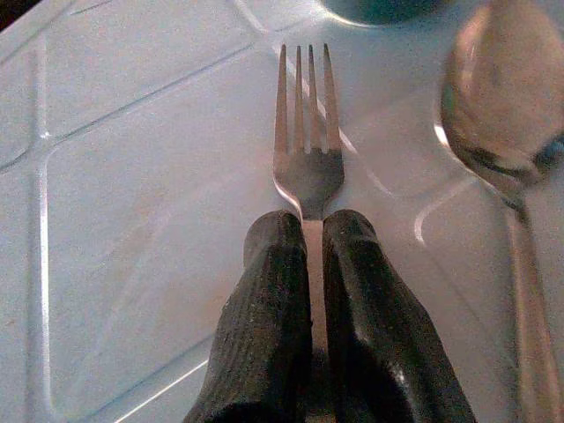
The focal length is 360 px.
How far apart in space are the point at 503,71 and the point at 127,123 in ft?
0.42

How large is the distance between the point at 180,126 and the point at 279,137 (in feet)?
0.13

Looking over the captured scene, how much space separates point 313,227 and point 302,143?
0.03 m

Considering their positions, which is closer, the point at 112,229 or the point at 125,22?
the point at 112,229

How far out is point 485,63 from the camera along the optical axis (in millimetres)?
111

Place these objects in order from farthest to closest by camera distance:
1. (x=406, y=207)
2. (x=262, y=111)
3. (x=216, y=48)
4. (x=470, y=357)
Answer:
(x=216, y=48), (x=262, y=111), (x=406, y=207), (x=470, y=357)

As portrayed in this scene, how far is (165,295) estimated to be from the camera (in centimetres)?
9.6

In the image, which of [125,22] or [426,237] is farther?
[125,22]

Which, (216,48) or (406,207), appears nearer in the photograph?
(406,207)

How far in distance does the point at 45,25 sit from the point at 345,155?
0.18 metres

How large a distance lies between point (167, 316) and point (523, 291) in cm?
8.8

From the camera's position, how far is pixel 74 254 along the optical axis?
0.11 meters

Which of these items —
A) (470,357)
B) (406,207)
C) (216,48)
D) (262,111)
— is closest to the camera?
(470,357)

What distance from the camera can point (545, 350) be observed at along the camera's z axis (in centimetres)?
7.6

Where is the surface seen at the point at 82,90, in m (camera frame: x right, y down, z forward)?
(-0.084, -0.049, 0.151)

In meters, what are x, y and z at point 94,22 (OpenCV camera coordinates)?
(-0.095, -0.094, 0.182)

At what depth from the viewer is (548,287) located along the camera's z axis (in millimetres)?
84

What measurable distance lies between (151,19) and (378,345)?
18.2cm

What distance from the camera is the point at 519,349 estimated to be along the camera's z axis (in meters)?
0.08

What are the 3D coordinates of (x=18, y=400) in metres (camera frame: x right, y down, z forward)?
(-0.063, 0.047, 0.086)

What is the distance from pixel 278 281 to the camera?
0.07 metres

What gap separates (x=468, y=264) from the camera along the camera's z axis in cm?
9.0

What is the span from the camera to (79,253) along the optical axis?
0.11 m
